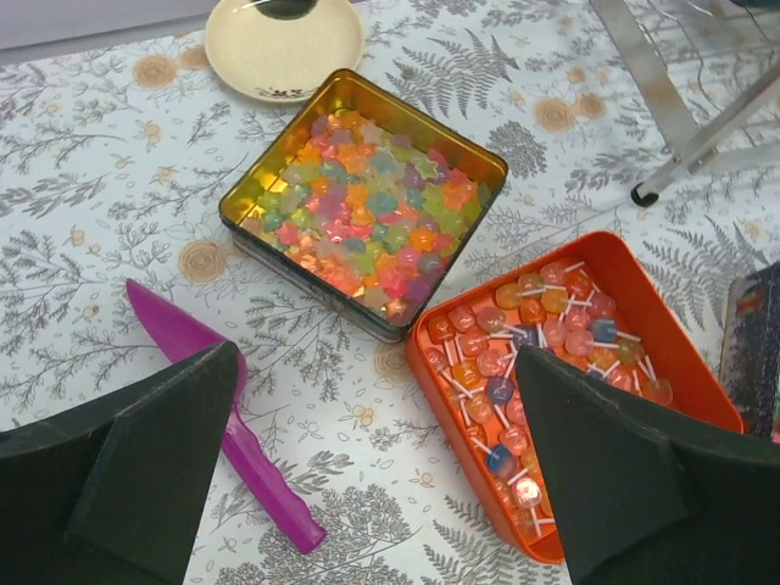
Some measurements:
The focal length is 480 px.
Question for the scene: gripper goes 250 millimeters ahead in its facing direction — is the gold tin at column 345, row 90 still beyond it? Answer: Yes.
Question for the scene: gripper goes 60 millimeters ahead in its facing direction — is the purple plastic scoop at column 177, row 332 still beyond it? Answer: Yes.
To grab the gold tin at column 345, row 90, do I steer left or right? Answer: Left.
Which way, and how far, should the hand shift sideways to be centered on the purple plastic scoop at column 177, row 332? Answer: Left: 14 centimeters.
